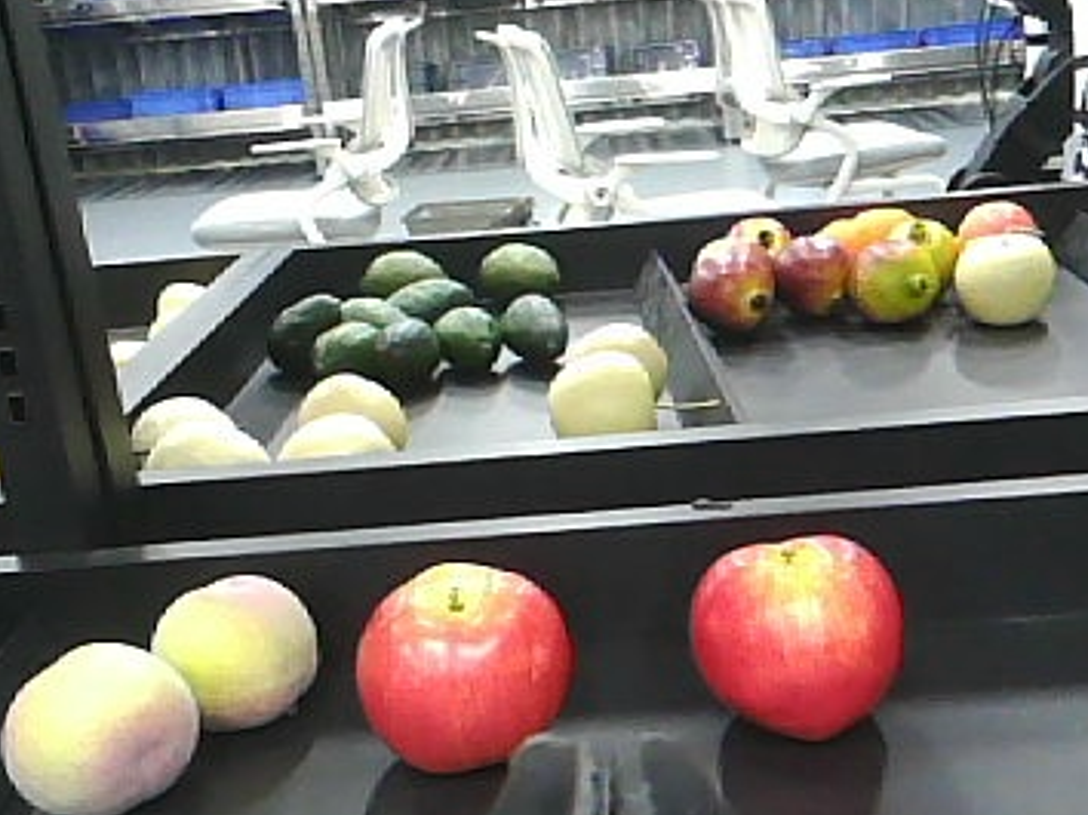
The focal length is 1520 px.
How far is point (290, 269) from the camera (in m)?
1.549
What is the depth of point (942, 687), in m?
0.745
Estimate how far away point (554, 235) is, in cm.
157.5
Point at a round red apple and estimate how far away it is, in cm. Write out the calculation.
Position in the image: (468, 650)
Endpoints: (358, 667), (573, 667)
Span in the image = 573 − 358 = 215 px
Real span ≈ 9.8 cm
Distance = focal length × real span ÷ span in the image = 1520 × 9.8 ÷ 215 = 69.3 cm
